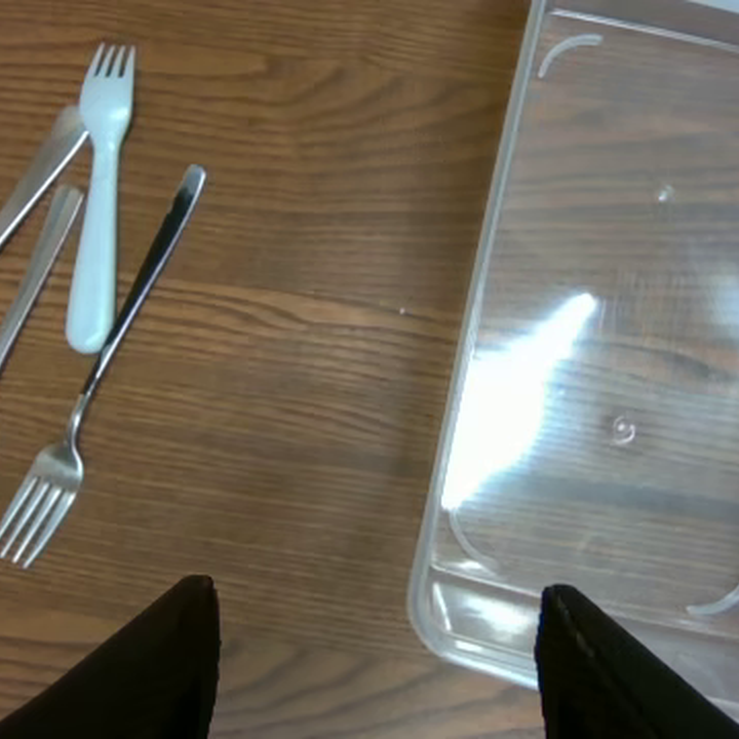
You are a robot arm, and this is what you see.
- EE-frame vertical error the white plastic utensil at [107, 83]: Up 56 mm
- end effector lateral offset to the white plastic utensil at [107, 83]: Left 135 mm
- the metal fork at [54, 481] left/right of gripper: Left
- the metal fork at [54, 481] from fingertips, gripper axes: Left 152 mm, down 109 mm and forward 183 mm
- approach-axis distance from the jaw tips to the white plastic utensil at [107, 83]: 285 mm
